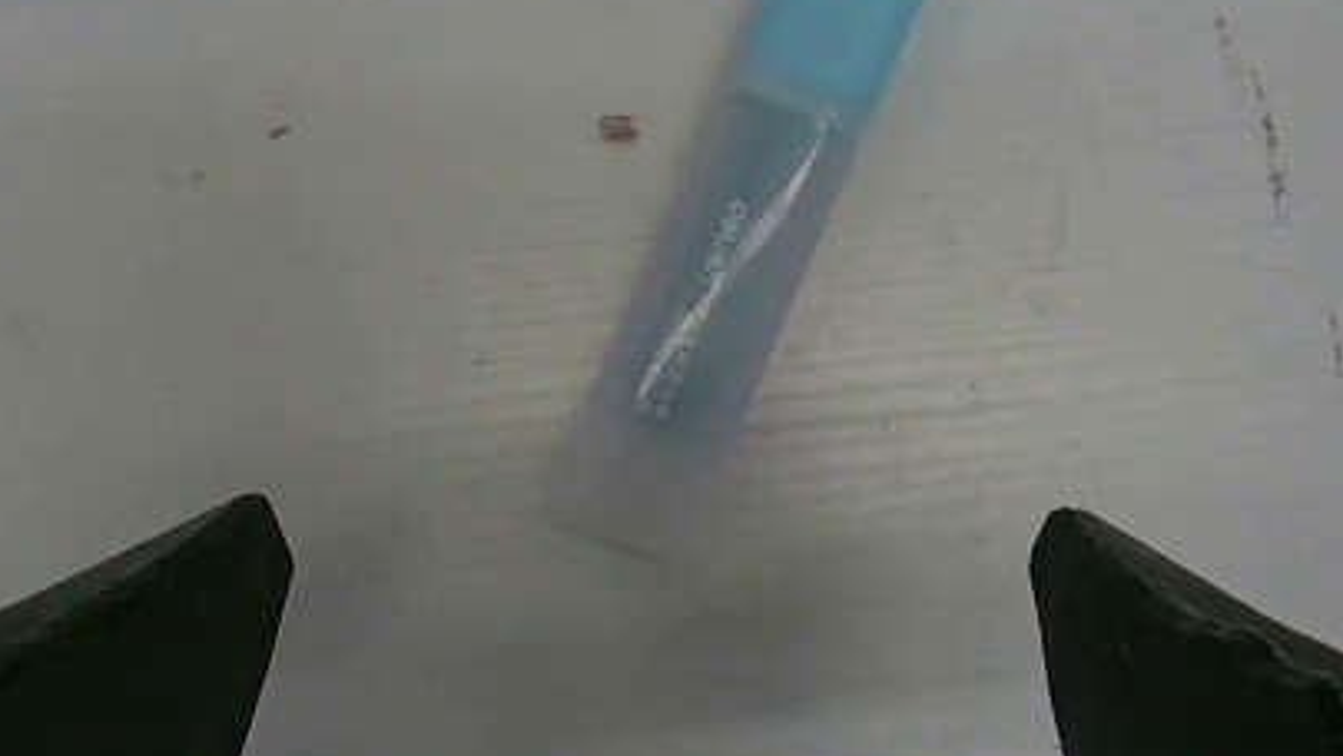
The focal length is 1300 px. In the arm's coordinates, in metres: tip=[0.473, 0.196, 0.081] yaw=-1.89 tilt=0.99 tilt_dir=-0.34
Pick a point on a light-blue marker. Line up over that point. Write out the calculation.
Light-blue marker: at (837, 4)
Going straight down, the gripper lands at: (659, 537)
Offset right in the image ≈ 0.027 m
Offset up in the image ≈ 0.083 m
Image right, in the arm's axes = (cos(yaw), sin(yaw)) = (cos(-1.89), sin(-1.89)) = (-0.314, -0.949)
Image up, in the arm's axes = (-sin(yaw), cos(yaw)) = (0.949, -0.314)
Move = offset right × image right + offset up × image up = 0.027 × (-0.314, -0.949) + 0.083 × (0.949, -0.314) = (0.070, -0.052) m
New position = tip + move = (0.473, 0.196) + (0.070, -0.052) = (0.543, 0.144) m
Length of the move = √(0.070² + (-0.052)²) = 0.087 m
Lined up before the move (within 0.02 m)? 0.087 ≥ 0.02, so no
